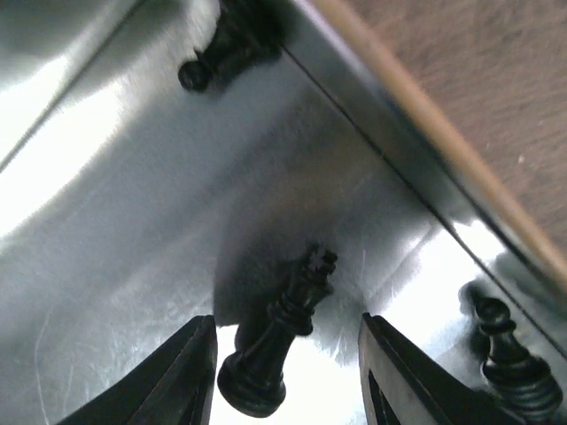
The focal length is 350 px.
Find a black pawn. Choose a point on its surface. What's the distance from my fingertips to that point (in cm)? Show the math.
Where the fingertips would meet: at (287, 337), depth ~ 9.5 cm
Black pawn: at (520, 376), depth ~ 8.9 cm
Forward = object depth - fingertip depth = 8.9 - 9.5 = -0.6 cm
Right of the fingertips ~ 6.1 cm
Down from the fingertips ~ 0.9 cm
Total distance = sqrt(forward**2 + right**2 + down**2) = sqrt((-0.6)**2 + 6.1**2 + 0.9**2) = 6.2 cm
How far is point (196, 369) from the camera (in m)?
0.081
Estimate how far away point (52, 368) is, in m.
0.109
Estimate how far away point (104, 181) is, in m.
0.096
